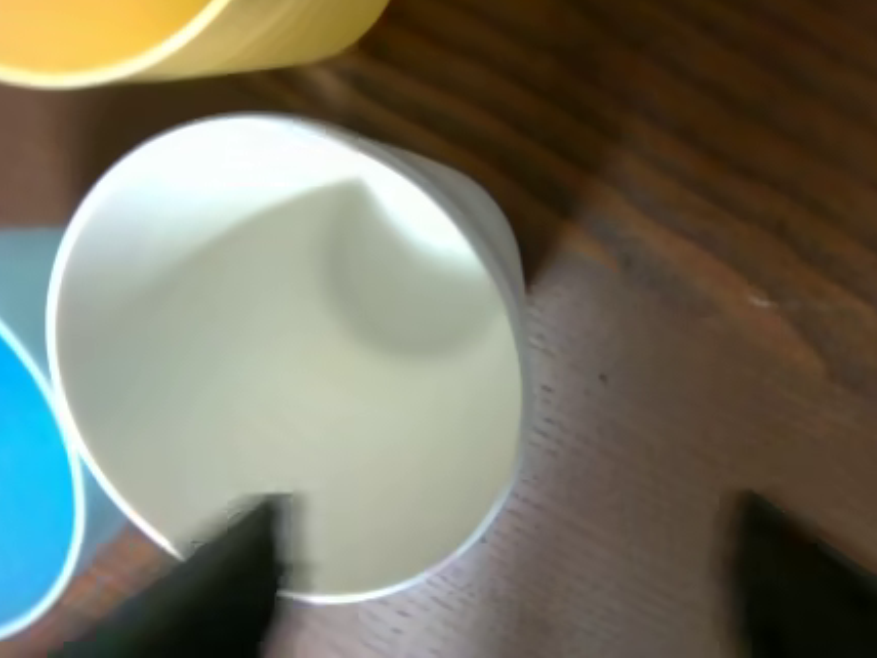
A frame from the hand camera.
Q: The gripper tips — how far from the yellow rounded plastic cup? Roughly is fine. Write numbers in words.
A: eleven centimetres
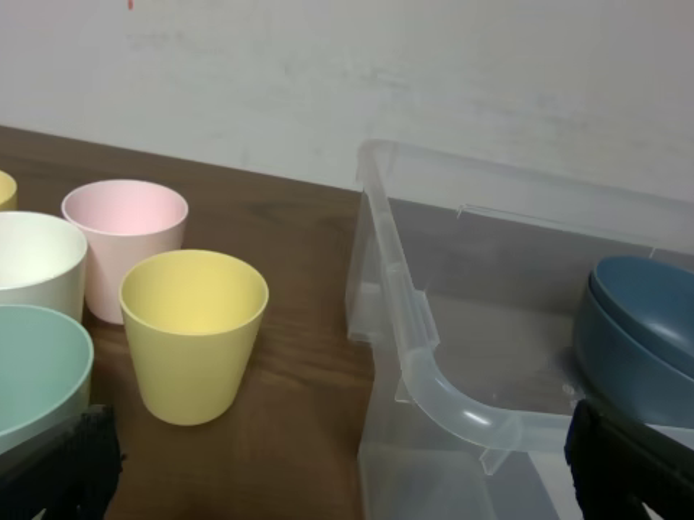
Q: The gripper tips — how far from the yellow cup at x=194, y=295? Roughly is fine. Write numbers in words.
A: twenty-two centimetres
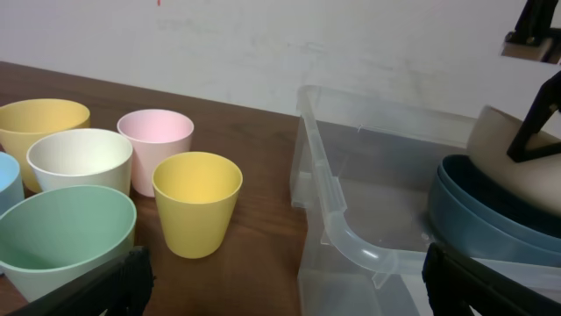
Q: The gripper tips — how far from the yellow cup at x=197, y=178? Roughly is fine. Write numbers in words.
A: twenty-two centimetres
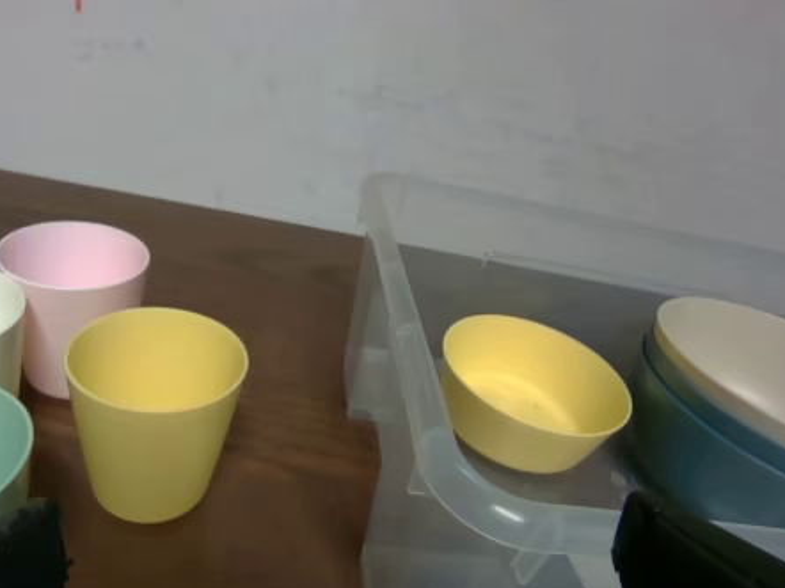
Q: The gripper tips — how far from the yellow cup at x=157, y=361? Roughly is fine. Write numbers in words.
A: twenty-two centimetres
